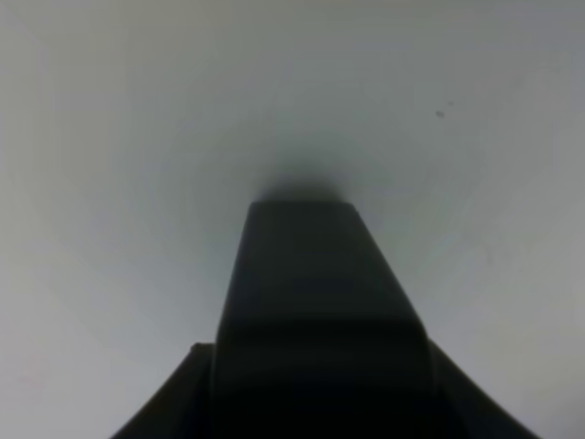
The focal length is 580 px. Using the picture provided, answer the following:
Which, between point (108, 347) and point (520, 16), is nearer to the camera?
point (520, 16)

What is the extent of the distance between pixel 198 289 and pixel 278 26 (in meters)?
0.09

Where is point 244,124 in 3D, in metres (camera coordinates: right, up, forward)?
(-0.014, 0.029, 0.174)

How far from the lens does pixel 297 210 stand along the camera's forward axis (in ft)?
0.55

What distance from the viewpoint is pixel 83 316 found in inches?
7.41

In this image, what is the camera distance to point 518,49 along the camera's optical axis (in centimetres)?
17.0

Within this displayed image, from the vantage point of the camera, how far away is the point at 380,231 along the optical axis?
0.18m

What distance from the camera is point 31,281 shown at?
0.607 ft

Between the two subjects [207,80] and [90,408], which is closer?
[207,80]

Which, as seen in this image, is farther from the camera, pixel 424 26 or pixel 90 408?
pixel 90 408

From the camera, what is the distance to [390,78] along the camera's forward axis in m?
0.17

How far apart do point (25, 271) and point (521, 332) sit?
162 mm

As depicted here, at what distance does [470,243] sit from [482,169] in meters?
0.02

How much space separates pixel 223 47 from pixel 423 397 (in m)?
0.12

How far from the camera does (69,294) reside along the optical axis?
186 millimetres

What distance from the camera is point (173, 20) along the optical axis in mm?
166

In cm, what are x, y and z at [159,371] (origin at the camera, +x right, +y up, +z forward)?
(-4.4, -5.0, 19.4)

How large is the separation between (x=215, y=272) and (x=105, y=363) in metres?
0.05

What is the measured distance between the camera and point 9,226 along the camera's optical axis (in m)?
0.18

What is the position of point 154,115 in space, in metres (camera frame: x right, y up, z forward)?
(-0.041, 0.031, 0.172)

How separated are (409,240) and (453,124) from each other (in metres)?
0.04
